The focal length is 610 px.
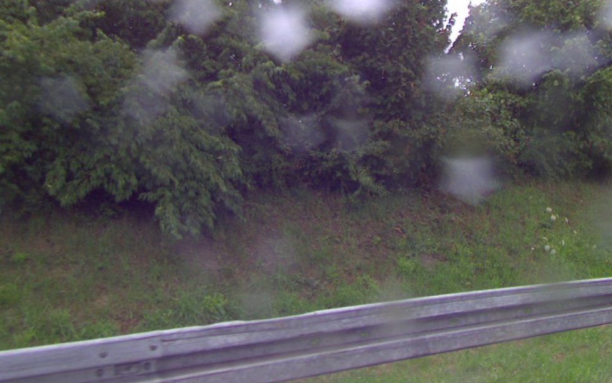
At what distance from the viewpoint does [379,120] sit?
27.5ft

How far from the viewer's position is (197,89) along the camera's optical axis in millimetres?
6857

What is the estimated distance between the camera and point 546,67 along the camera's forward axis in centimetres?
1148

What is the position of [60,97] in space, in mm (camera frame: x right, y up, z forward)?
(-2593, 951, 6352)

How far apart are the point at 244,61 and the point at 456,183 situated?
4.59m

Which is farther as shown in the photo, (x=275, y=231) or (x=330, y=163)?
(x=330, y=163)

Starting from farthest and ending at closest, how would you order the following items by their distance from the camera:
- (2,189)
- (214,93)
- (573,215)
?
1. (573,215)
2. (214,93)
3. (2,189)

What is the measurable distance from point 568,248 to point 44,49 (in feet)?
25.2

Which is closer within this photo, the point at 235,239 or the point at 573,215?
the point at 235,239

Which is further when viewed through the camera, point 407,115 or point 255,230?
point 407,115

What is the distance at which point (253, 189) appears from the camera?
8186mm

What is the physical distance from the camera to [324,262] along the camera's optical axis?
7.27m

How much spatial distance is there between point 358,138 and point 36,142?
4.23 meters

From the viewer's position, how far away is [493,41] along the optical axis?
39.4ft

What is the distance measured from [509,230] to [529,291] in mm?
1404

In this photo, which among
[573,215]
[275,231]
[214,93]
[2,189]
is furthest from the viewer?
[573,215]

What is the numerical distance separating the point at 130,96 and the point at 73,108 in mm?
610

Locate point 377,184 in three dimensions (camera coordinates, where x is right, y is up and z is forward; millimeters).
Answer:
(1050, 105, 8993)

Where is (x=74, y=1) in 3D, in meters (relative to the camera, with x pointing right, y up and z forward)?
(-2.38, 1.87, 6.17)

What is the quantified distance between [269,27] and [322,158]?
1812 millimetres

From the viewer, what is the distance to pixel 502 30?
11.6 meters

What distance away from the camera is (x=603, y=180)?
12.7m

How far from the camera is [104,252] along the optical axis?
20.7 feet
